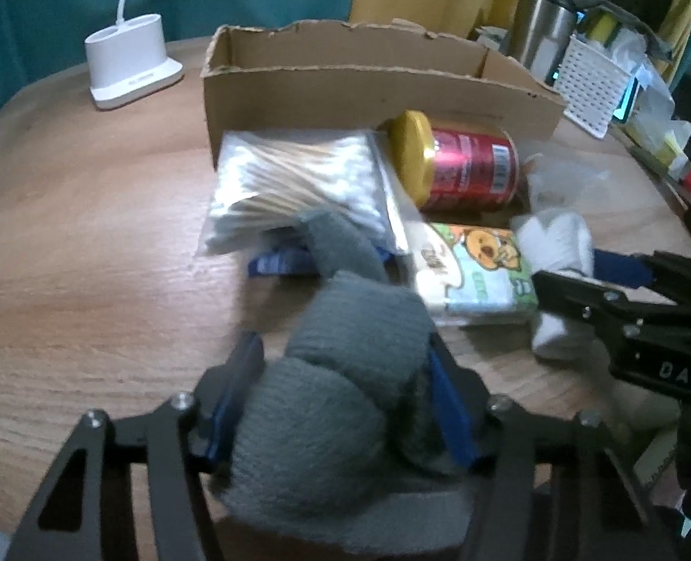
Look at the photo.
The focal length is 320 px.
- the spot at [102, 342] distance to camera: 12 cm
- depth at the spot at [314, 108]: 15 cm
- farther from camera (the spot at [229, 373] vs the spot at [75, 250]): the spot at [75, 250]
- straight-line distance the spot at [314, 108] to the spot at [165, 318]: 13 cm
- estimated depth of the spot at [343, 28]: 20 cm
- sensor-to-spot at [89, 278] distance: 13 cm
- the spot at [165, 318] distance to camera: 13 cm
